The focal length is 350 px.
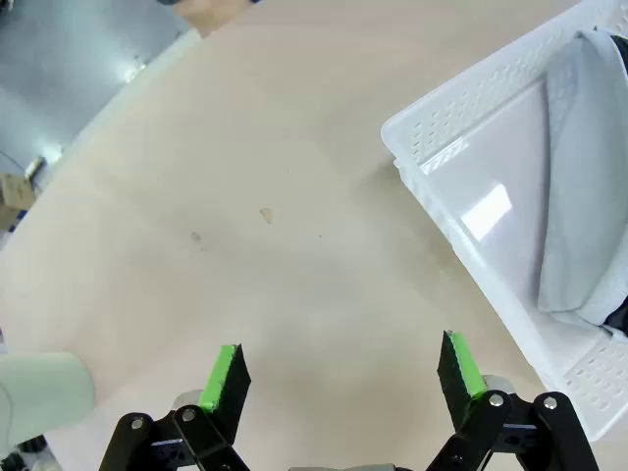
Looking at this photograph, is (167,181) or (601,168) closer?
(601,168)

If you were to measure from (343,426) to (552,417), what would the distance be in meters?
0.185

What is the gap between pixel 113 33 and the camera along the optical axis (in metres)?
1.296

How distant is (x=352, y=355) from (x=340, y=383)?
0.022 m

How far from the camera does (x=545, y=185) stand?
0.747 feet

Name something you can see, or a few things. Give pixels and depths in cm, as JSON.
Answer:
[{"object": "pale green cup", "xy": [38, 397], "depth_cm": 20.0}]

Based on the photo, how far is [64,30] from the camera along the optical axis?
1.068 metres

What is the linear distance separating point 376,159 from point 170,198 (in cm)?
17.2

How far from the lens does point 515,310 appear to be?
169 mm

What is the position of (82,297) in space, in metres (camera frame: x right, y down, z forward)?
(-0.229, 0.043, 0.286)

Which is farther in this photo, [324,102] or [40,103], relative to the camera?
[40,103]

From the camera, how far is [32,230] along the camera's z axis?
1.014 feet

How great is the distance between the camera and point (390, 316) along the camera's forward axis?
24.1 cm

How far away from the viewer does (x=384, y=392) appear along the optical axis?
0.775 feet

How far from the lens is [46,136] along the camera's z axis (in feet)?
3.977

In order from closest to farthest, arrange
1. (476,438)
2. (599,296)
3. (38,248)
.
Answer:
(476,438)
(599,296)
(38,248)

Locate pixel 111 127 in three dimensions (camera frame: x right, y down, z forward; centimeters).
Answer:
(-21.3, -12.7, 30.1)

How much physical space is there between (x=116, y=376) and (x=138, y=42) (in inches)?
65.38
